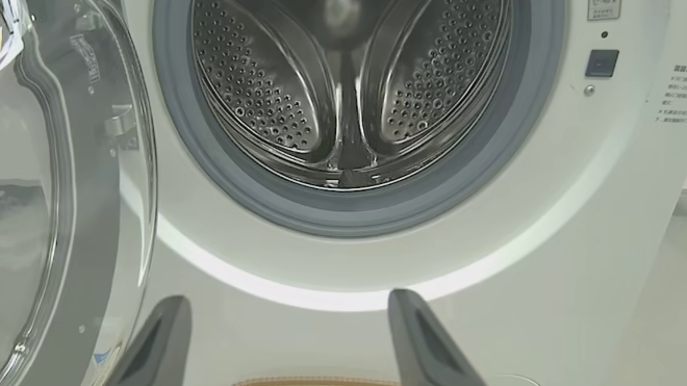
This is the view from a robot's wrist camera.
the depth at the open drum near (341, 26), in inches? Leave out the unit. 28.0
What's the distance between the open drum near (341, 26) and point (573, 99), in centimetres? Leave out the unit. 34.7
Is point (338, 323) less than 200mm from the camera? no
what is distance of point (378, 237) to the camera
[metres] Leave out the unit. 0.512
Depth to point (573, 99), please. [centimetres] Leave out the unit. 46.1
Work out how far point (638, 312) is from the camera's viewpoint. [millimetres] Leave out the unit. 917
